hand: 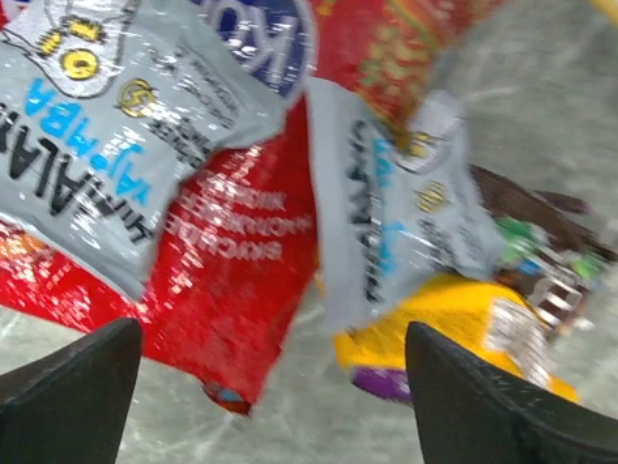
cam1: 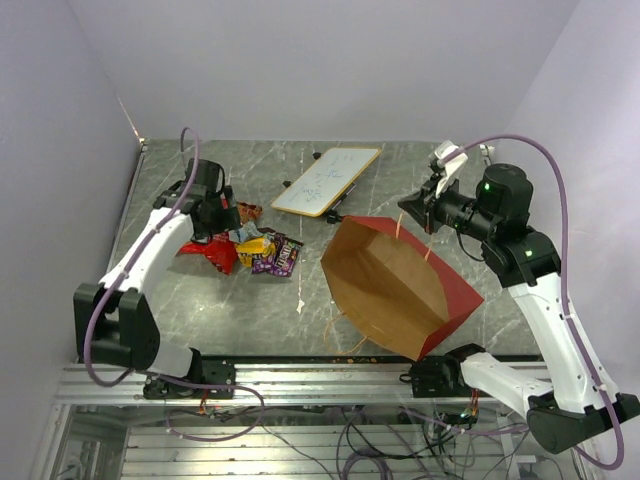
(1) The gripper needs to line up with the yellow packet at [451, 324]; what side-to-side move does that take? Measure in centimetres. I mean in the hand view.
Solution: right 6.4
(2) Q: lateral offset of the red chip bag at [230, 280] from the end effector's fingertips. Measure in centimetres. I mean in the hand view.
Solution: left 2.5
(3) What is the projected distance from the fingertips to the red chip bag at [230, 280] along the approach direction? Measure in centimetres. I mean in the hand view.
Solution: 4.0
